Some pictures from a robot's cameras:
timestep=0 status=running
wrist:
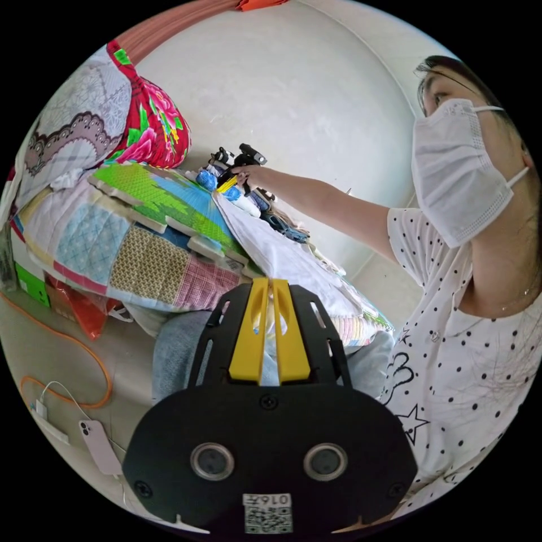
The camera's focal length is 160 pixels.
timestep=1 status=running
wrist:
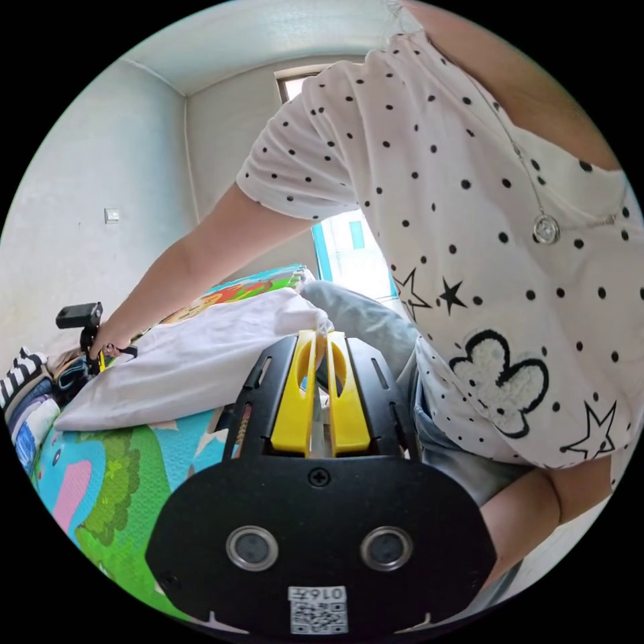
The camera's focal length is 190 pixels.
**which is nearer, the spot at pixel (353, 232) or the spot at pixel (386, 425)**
The spot at pixel (386, 425) is in front.

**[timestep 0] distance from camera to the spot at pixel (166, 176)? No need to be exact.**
Somewhere near 32 centimetres.

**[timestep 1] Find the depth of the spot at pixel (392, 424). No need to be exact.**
Close to 7 centimetres.

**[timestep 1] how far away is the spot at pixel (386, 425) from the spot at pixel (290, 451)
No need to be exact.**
Estimated: 4 centimetres.

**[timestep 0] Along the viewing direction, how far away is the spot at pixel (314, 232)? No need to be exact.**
157 centimetres.

